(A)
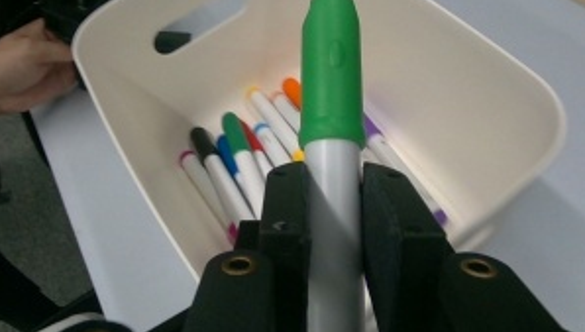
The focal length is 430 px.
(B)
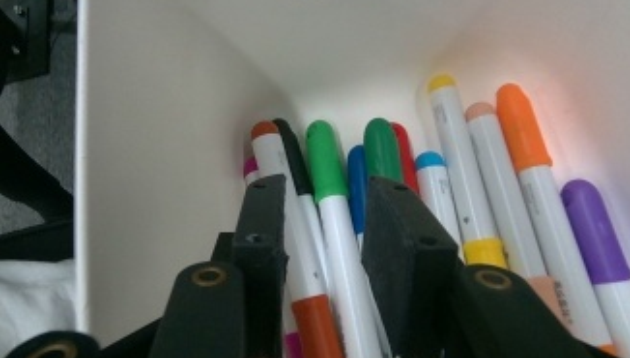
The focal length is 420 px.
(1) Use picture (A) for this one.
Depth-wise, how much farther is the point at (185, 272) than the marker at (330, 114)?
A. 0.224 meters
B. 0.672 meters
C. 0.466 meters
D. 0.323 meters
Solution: A. 0.224 meters
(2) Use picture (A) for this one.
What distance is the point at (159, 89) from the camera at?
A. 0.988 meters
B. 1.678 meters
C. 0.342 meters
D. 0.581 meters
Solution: C. 0.342 meters
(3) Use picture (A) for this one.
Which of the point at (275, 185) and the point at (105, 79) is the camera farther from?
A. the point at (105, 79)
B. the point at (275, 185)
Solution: A. the point at (105, 79)
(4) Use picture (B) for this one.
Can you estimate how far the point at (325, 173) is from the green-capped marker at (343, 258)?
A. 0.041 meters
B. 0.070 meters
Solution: A. 0.041 meters
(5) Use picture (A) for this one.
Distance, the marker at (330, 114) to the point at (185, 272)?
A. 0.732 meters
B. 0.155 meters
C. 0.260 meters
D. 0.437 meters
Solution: C. 0.260 meters
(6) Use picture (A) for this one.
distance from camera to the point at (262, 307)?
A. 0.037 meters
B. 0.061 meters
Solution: B. 0.061 meters
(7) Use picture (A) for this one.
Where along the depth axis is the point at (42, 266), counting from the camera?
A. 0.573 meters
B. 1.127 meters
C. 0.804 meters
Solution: B. 1.127 meters
